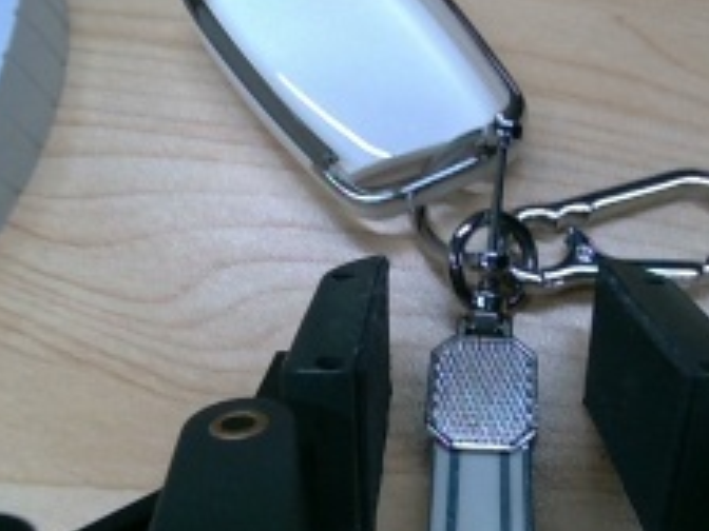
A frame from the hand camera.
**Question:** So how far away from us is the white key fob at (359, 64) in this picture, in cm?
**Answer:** Close to 12.4cm.

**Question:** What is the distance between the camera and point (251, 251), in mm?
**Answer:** It's roughly 125mm from the lens.

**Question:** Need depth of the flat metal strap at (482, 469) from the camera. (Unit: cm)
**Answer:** About 8.0cm from the camera.

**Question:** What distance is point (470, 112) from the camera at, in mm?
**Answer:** Estimated at 118mm.

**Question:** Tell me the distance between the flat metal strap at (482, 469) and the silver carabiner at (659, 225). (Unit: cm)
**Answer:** The distance is about 6.1cm.

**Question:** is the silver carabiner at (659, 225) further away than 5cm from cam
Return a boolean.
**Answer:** true

